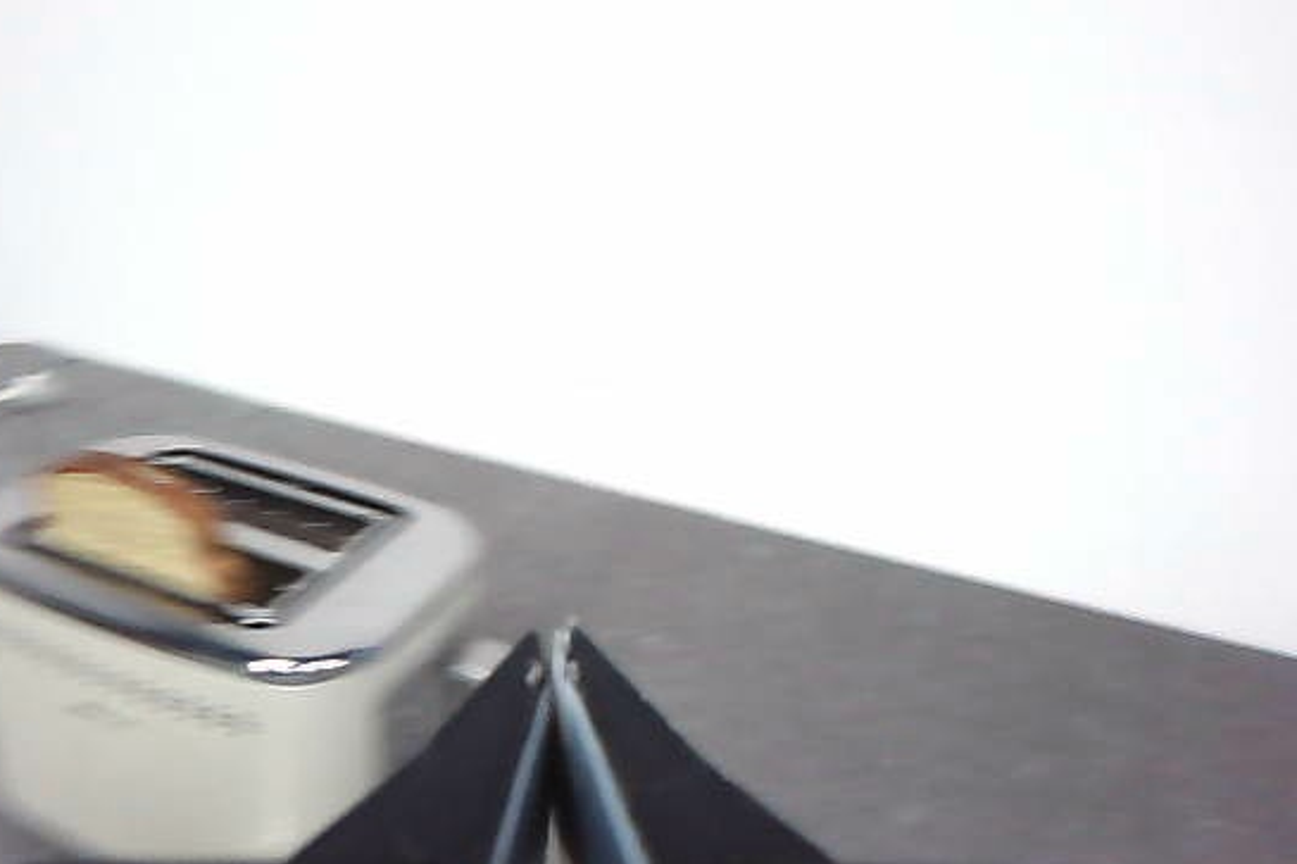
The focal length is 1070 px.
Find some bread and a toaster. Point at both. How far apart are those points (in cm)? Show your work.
Bread: pixel (124, 515), depth ≈ 48.8 cm
Toaster: pixel (151, 722), depth ≈ 48.1 cm
Offset across the image ≈ 9.3 cm
Depth offset = 48.8 - 48.1 = 0.7 cm
Total distance = √(offset across the image² + depth offset²) = √(9.3² + 0.7²) = 9.3 cm
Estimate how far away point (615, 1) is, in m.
0.764
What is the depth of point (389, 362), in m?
0.973
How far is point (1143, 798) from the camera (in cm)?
62.9
